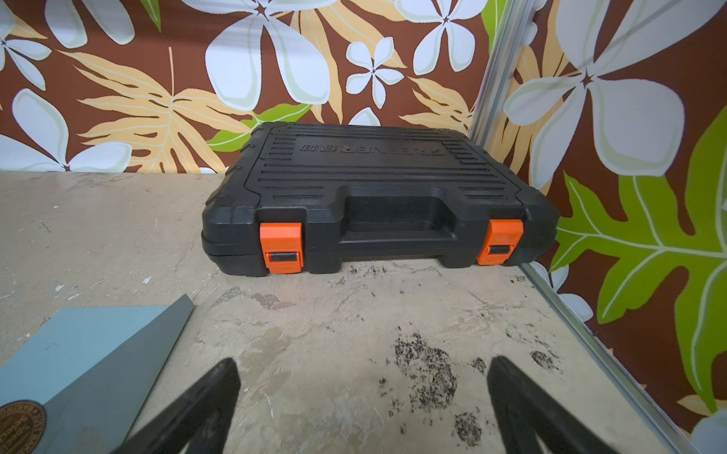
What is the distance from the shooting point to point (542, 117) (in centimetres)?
37.4

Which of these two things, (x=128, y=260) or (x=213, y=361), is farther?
(x=128, y=260)

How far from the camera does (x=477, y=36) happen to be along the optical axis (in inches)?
16.43

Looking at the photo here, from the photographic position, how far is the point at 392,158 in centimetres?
34.4

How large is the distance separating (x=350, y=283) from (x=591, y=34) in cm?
39.5

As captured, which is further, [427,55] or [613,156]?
[427,55]

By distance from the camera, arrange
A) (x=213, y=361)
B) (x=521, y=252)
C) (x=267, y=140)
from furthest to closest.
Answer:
(x=267, y=140), (x=521, y=252), (x=213, y=361)

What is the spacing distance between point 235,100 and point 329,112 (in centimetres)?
15.5

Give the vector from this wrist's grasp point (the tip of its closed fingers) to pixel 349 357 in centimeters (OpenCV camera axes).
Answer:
(-1.1, 5.1, 11.6)

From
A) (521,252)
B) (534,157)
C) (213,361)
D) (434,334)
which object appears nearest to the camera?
(213,361)

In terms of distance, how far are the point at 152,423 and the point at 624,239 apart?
394 millimetres

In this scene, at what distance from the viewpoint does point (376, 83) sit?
1.426ft

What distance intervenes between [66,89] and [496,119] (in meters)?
0.692

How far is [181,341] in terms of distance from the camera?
0.690 feet

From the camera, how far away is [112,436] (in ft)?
0.498

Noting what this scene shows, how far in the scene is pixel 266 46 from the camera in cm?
38.6

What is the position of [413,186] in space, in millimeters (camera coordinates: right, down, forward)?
(58, -42, 285)

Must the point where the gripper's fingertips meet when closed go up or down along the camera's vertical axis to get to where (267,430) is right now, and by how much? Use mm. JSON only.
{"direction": "down", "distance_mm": 76}

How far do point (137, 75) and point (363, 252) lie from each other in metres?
0.431

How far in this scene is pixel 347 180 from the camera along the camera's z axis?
28.1 cm

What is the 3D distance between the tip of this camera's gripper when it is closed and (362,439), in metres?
0.110

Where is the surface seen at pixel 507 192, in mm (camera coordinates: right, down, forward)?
(166, -36, 290)

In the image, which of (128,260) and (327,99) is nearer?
(128,260)

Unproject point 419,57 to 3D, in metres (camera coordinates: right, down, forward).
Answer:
(0.096, -0.261, 0.423)

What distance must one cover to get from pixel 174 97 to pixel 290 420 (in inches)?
18.20

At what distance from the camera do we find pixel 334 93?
0.434 m

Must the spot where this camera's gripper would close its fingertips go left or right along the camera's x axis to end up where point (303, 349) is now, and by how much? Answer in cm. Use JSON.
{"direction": "left", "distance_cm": 4.9}
